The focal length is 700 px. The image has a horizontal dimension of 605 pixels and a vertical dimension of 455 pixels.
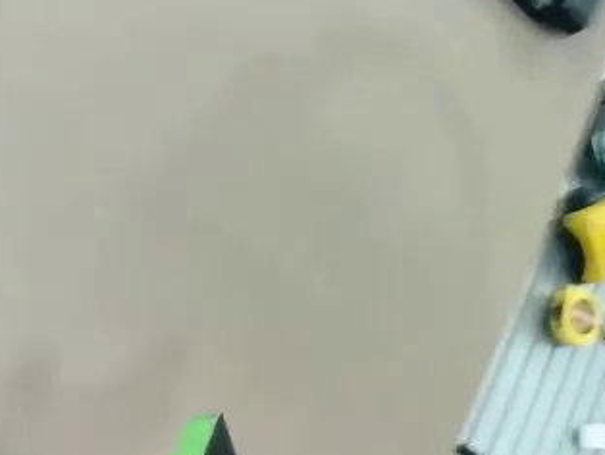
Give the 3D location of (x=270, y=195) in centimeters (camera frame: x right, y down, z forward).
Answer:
(-2.1, -2.0, 44.6)

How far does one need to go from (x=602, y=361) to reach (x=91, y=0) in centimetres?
65.1

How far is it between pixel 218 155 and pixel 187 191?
1.23 inches

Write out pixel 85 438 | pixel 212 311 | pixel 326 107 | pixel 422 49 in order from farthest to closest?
pixel 422 49 > pixel 326 107 > pixel 212 311 > pixel 85 438

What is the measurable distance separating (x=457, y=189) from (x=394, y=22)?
0.444 ft

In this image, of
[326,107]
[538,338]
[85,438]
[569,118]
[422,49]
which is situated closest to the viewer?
[85,438]

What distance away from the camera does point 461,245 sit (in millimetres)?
508

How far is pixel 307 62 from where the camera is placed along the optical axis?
471mm

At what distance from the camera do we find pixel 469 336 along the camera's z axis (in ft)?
1.64

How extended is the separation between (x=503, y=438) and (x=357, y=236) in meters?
0.33

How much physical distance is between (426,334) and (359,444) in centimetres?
9.3

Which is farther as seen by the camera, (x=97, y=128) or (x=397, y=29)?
(x=397, y=29)

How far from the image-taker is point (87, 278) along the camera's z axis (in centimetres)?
38.9

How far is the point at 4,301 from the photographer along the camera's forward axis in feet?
1.20

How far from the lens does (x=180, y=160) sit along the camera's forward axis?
0.42 meters

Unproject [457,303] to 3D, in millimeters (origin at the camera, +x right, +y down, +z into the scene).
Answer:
(112, 56, 500)

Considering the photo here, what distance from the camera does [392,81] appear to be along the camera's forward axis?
0.50 meters

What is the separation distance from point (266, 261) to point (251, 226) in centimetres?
2.4

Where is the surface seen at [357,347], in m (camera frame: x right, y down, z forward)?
(0.035, 0.080, 0.459)

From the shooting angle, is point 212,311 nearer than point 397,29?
Yes

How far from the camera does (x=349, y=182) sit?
47.2cm

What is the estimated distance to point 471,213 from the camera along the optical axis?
51.5 cm

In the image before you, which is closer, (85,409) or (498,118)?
(85,409)
